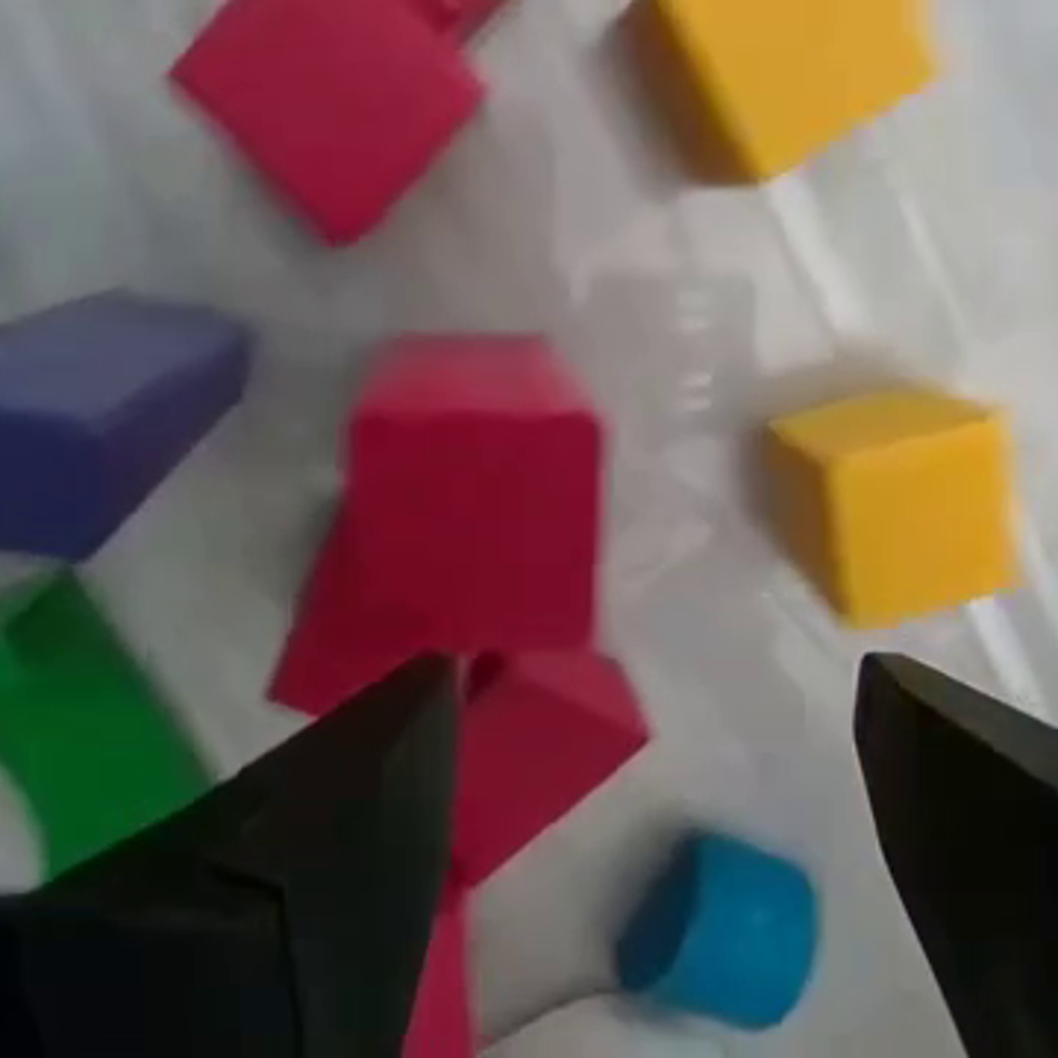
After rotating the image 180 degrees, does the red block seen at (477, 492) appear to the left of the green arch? Yes.
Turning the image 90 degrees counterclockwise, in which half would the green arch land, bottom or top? Bottom.
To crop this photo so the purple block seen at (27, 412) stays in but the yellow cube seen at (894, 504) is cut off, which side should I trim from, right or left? Right.
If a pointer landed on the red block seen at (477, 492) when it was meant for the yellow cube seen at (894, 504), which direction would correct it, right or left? Right.
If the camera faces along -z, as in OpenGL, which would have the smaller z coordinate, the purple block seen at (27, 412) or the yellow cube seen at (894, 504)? The yellow cube.
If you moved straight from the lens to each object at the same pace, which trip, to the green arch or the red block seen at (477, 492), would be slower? The green arch.
